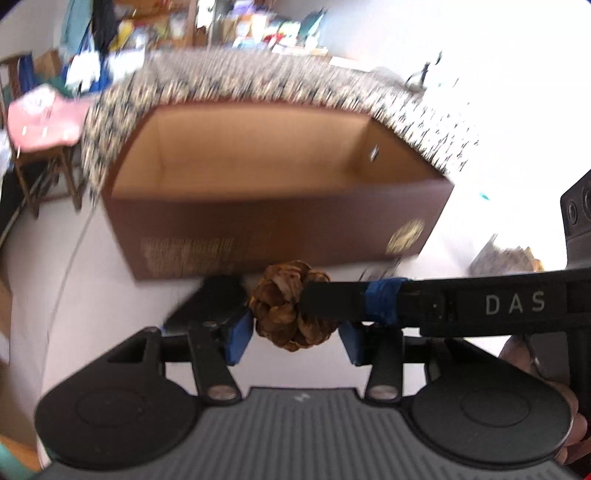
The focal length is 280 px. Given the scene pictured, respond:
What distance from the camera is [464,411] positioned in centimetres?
4.8

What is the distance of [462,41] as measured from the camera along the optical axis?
0.502 metres

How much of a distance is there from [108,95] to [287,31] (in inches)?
52.54

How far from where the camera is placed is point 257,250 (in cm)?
22.2

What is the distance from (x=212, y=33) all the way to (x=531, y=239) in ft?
12.651

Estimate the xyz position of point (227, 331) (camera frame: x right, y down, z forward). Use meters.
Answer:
(-0.030, 0.034, 0.102)

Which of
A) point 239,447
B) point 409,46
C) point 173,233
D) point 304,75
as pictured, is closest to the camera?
point 239,447

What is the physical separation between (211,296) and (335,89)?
0.381m

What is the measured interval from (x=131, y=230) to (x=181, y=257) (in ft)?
0.155

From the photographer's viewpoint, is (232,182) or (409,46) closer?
(232,182)

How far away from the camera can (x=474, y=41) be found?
46.7 cm

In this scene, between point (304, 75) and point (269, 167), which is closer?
point (269, 167)

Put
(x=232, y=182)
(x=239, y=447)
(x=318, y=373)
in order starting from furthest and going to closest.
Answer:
(x=232, y=182), (x=318, y=373), (x=239, y=447)

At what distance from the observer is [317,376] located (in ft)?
0.663

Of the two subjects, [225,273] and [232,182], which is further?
[232,182]

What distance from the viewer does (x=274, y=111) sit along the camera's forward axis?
1.115ft

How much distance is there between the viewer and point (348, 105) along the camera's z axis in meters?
0.418

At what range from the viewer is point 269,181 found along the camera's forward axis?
373 mm

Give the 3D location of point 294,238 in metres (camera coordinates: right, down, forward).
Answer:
(-0.009, -0.006, 0.224)

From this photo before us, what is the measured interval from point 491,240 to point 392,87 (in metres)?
0.506

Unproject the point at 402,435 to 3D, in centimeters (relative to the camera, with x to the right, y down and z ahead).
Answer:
(2.1, 4.0, 4.5)

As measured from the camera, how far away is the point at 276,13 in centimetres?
201.3

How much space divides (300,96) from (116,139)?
0.302 meters
